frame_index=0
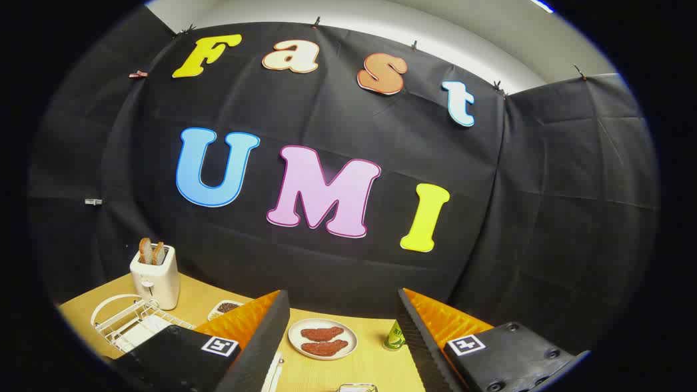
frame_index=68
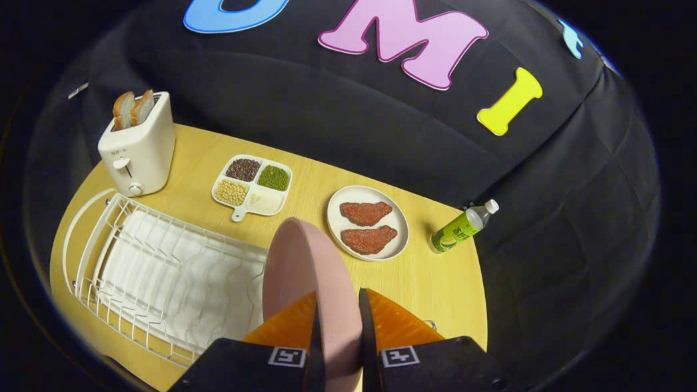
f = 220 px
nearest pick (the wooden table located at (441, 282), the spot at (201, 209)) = spot at (201, 209)
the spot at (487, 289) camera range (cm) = 78
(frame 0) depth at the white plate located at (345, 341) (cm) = 48
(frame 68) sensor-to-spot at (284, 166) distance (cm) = 48
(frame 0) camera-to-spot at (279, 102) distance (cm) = 67
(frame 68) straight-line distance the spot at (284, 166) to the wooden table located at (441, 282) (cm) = 49
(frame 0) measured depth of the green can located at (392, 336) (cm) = 47
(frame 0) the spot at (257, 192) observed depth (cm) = 68
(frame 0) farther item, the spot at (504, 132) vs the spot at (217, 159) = spot at (504, 132)
